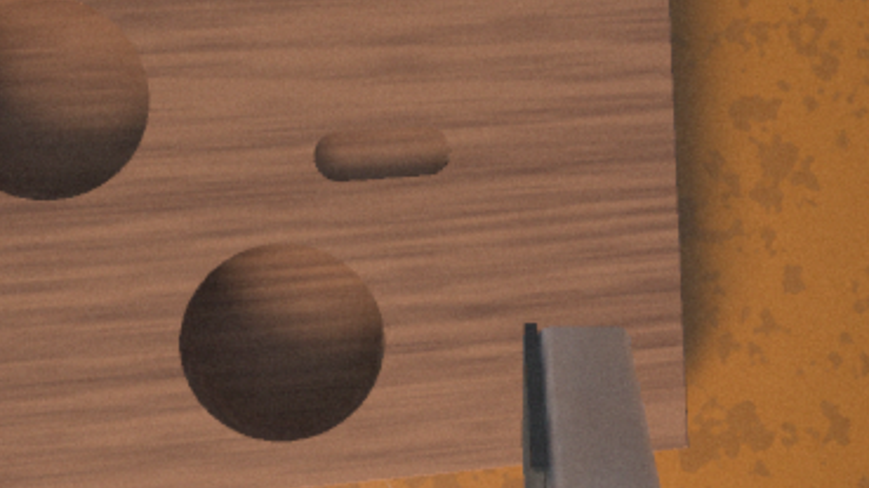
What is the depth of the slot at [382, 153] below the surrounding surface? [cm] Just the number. 0.3
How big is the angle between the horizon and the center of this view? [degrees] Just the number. 82
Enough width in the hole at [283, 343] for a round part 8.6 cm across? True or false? False.
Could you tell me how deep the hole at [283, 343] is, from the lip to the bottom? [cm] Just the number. 1.9
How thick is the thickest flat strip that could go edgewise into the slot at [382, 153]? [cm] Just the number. 1.2
